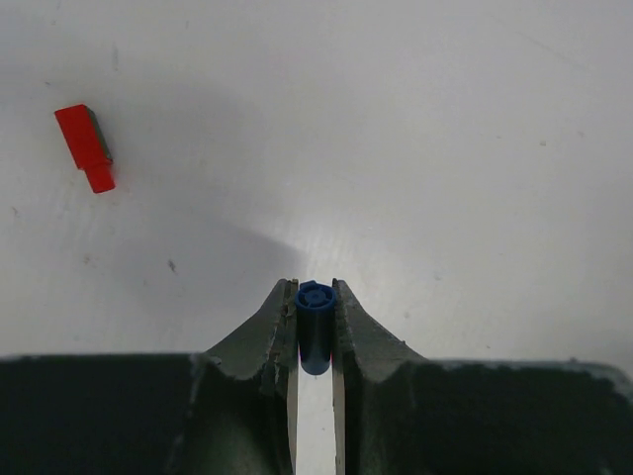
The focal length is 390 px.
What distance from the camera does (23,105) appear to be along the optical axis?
0.156 m

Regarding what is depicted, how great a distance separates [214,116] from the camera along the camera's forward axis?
175 mm

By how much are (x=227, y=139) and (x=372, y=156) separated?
0.071 m

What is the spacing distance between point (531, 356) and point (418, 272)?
0.309ft

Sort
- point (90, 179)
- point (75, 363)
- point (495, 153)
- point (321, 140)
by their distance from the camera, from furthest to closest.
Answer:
point (495, 153), point (321, 140), point (90, 179), point (75, 363)

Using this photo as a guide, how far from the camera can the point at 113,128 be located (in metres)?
0.165

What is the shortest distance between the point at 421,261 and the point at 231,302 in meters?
0.101

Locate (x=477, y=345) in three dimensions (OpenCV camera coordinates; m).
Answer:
(0.091, 0.060, 0.220)

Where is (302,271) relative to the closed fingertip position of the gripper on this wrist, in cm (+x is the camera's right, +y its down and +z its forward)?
(-0.7, -0.3, 4.2)

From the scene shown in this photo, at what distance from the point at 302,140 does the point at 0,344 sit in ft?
0.516

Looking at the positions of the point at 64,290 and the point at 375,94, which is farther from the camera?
the point at 375,94

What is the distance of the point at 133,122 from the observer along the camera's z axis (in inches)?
6.56

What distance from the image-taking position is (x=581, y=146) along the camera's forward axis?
0.749 feet

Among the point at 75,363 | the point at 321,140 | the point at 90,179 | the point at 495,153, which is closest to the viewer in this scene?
the point at 75,363

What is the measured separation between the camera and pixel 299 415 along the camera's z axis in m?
0.196

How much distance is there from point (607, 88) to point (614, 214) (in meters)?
0.076

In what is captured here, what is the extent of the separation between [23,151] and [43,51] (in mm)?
41

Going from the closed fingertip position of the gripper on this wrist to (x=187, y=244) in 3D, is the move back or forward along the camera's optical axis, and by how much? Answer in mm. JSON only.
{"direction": "forward", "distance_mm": 27}

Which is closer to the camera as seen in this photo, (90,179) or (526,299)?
(90,179)

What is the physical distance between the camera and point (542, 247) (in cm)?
22.7

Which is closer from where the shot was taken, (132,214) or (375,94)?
(132,214)

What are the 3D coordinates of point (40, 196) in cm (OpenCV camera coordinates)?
(-11.6, -1.9, 16.0)

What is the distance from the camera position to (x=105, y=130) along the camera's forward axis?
16.4cm

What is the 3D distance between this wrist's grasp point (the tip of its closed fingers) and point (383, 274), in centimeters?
6.3

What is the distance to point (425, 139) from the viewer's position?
20.2 cm

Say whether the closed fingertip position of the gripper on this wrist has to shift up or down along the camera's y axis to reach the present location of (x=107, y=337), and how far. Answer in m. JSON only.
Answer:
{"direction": "down", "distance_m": 0.025}

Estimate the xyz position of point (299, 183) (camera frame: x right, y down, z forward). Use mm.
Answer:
(-9, -28, 187)
